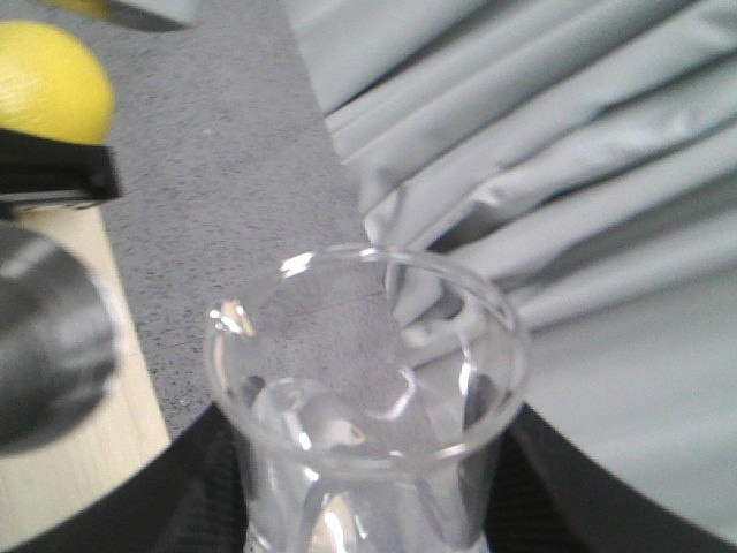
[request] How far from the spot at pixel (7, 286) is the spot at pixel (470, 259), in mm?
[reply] Approximately 450 millimetres.
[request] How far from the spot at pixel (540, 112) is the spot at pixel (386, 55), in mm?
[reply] Approximately 179 millimetres.
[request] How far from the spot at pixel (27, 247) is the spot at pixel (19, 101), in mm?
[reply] Approximately 131 millimetres.
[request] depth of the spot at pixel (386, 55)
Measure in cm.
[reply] Around 58.2 centimetres.
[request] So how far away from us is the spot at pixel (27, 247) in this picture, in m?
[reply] Somewhere near 0.116 metres.
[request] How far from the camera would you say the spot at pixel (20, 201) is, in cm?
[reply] It's roughly 17.1 centimetres from the lens.
